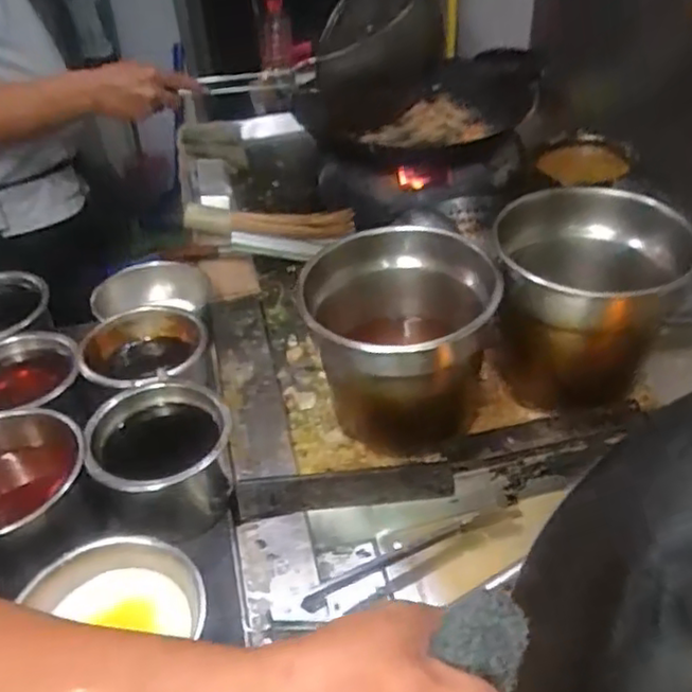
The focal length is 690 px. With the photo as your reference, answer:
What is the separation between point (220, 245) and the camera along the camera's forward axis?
125.2 cm

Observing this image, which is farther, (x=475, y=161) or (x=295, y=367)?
(x=475, y=161)

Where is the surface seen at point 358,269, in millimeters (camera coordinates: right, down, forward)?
(17, -100, 902)

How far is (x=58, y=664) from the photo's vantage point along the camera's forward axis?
0.970 feet

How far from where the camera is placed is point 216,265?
3.940 feet

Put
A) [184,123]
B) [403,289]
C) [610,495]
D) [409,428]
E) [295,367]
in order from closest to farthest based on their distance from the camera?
[610,495] < [409,428] < [403,289] < [295,367] < [184,123]

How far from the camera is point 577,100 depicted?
1730mm

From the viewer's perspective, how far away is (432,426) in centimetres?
83.1

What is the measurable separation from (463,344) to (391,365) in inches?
3.14

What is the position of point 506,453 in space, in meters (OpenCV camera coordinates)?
(0.193, 0.129, 0.827)

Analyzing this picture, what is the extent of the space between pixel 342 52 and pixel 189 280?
432 mm

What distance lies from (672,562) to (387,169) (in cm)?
96.9

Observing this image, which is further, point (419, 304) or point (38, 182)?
point (38, 182)

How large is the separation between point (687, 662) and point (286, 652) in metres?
0.293

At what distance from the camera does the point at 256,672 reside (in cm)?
29.6

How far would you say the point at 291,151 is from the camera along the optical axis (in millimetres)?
1813

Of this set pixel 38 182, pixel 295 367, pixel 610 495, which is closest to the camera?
pixel 610 495

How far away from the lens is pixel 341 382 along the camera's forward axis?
784mm

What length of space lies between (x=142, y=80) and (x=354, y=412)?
59.6 centimetres

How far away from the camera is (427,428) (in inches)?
32.81

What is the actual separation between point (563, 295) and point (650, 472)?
1.205 ft

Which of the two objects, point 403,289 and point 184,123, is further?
point 184,123

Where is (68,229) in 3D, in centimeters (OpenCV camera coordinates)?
(-49.7, -20.8, 122.8)
